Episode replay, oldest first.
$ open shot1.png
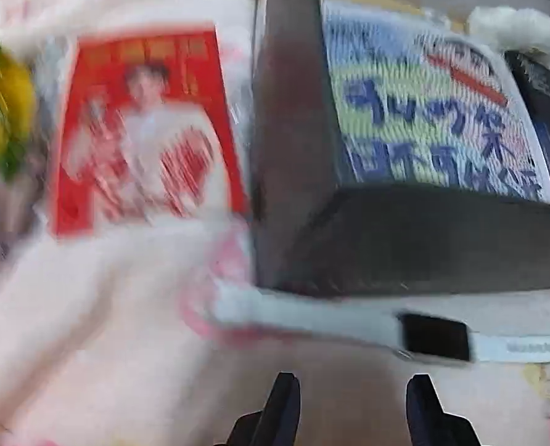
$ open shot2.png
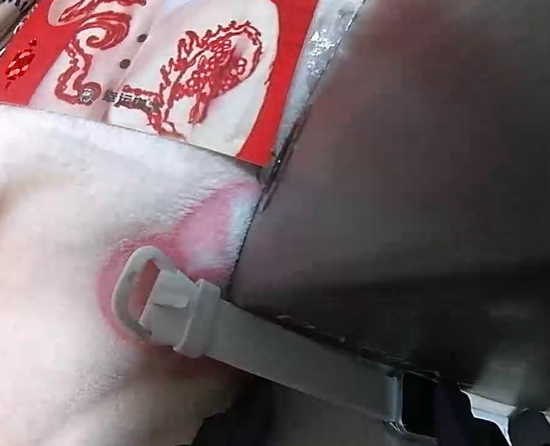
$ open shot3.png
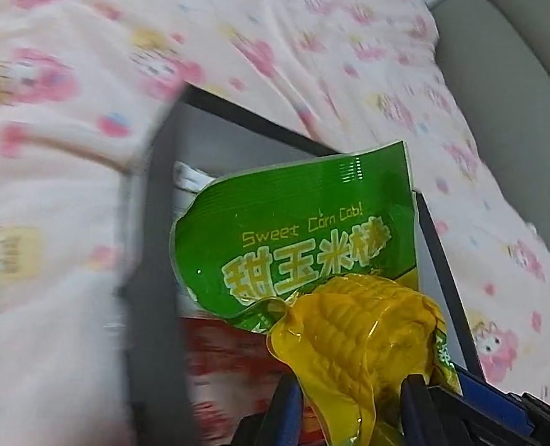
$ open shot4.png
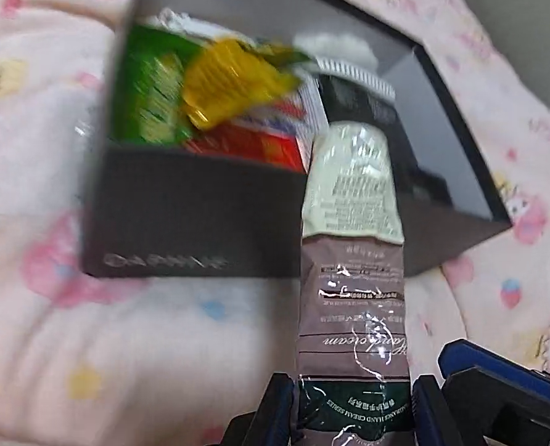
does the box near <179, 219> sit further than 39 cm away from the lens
No
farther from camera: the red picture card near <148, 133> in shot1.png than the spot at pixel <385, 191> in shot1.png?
Yes
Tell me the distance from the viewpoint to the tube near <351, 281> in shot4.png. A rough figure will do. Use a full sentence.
Looking through the camera, the tube near <351, 281> in shot4.png is about 12 cm away.
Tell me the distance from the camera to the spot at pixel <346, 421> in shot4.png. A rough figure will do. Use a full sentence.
From where the picture was taken, the spot at pixel <346, 421> in shot4.png is about 10 cm away.
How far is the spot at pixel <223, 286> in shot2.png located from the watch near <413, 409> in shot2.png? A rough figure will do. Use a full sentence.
The real-world distance between the spot at pixel <223, 286> in shot2.png and the watch near <413, 409> in shot2.png is approximately 7 cm.
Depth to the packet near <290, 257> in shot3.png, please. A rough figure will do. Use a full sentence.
Seen from the camera, the packet near <290, 257> in shot3.png lies at a depth of 13 cm.
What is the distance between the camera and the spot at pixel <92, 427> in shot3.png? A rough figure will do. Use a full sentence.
From where the picture was taken, the spot at pixel <92, 427> in shot3.png is about 19 cm away.
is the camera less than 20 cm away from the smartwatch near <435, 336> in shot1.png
Yes
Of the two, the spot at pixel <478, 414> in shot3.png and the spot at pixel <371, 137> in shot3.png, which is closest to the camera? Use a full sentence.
Between the spot at pixel <371, 137> in shot3.png and the spot at pixel <478, 414> in shot3.png, the nearer to the camera turns out to be the spot at pixel <478, 414> in shot3.png.
